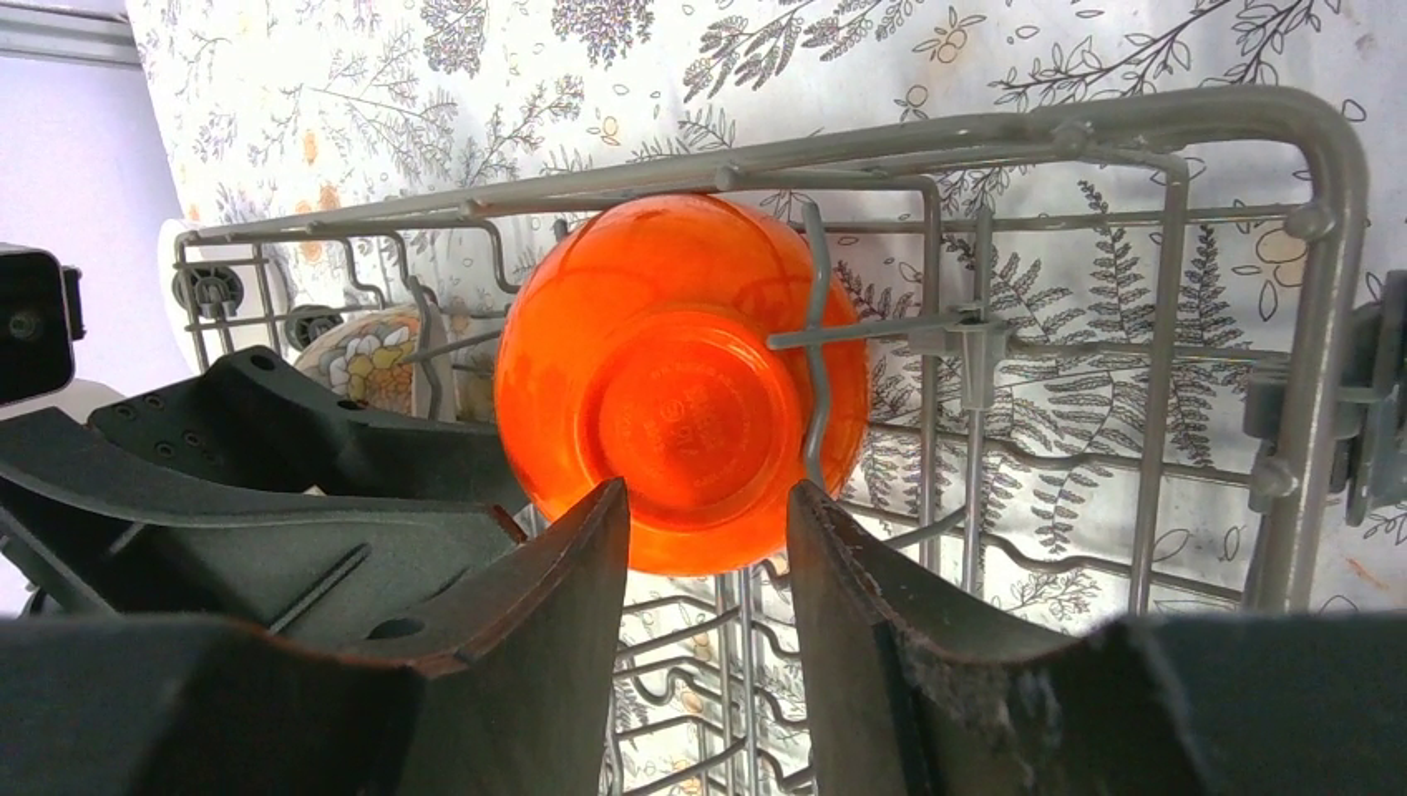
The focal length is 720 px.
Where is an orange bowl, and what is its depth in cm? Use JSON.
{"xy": [647, 393], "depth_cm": 16.2}
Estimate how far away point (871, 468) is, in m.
0.23
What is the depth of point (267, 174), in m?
0.48
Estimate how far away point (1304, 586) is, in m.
0.09
